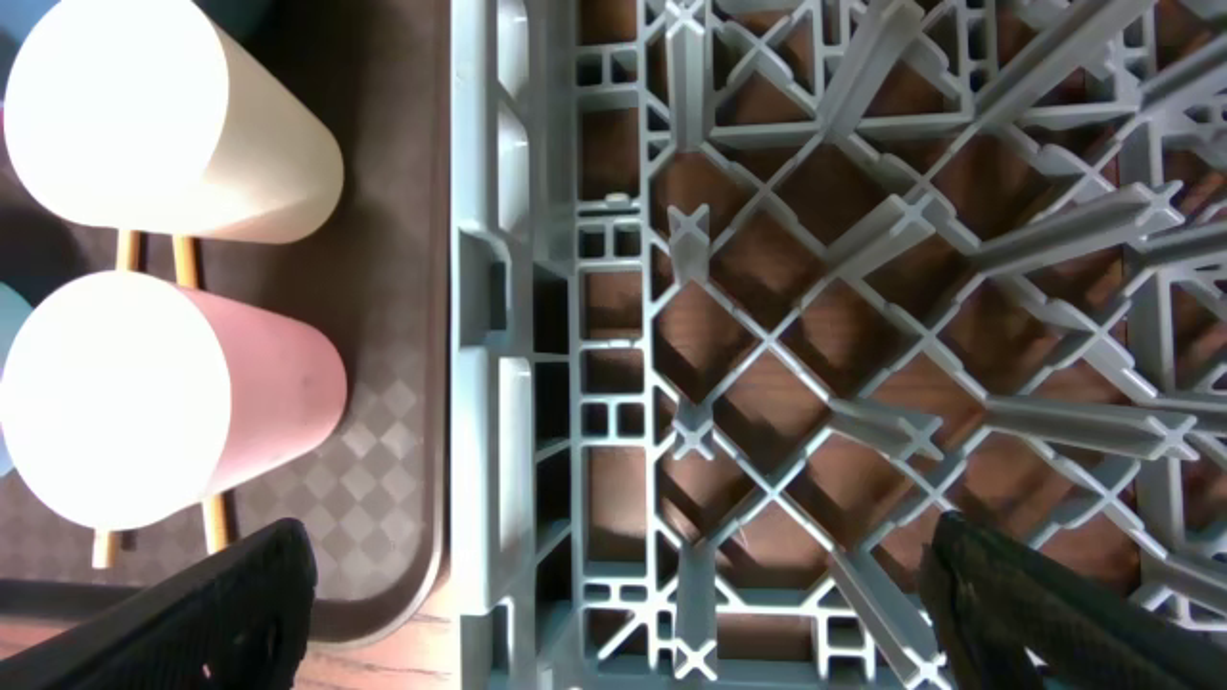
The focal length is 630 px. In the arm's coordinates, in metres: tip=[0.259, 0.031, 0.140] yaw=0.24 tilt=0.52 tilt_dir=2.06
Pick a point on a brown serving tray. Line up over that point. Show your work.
Brown serving tray: pixel (355, 54)
Where the gripper would land: (661, 463)
Offset right in the image ≈ -0.131 m
Offset up in the image ≈ 0.170 m
Image right, in the arm's axes = (cos(yaw), sin(yaw)) = (cos(0.24), sin(0.24)) = (0.971, 0.238)
Image up, in the arm's axes = (-sin(yaw), cos(yaw)) = (-0.238, 0.971)
Move = offset right × image right + offset up × image up = -0.131 × (0.971, 0.238) + 0.170 × (-0.238, 0.971) = (-0.168, 0.134) m
Target = tip + move = (0.259, 0.031) + (-0.168, 0.134) = (0.091, 0.165) m
Distance to move = √((-0.168)² + 0.134²) = 0.215 m
Lined up before moving (within 0.02 m)? 0.215 ≥ 0.02, so no
